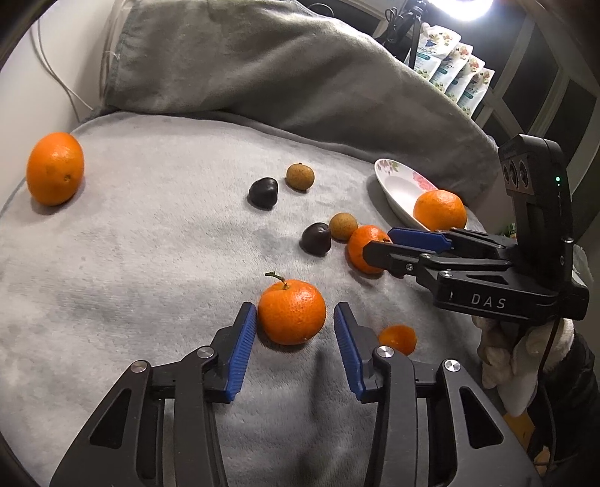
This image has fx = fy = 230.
Would the plate at 403,185 appear on the right or left if this photo were shown unmirrored? Right.
Which side edge, left or right, would the plate at 403,185 leave the frame through if it took the shortest horizontal path out? Right.
Using a depth slice that isolates whichever of the brown fruit at 299,176 and the orange at 292,311 is nearer, would the slice exclude the orange at 292,311? No.
If the camera faces along -z, as in OpenGL, which would have the smaller z coordinate, the brown fruit at 299,176 or the orange at 292,311? The brown fruit.
